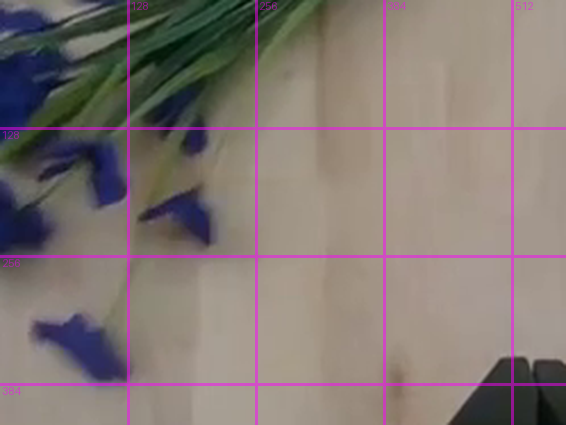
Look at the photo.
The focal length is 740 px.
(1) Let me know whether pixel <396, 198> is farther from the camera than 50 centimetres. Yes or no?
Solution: no
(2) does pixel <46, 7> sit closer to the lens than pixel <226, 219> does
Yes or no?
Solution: no
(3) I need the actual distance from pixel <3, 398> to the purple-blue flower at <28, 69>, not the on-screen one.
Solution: 11.7 centimetres
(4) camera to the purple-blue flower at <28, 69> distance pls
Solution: 27.8 centimetres
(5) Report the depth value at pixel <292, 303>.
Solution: 26.8 centimetres
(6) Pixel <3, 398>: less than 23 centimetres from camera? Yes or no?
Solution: no
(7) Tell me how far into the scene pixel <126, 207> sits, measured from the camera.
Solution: 29.7 centimetres
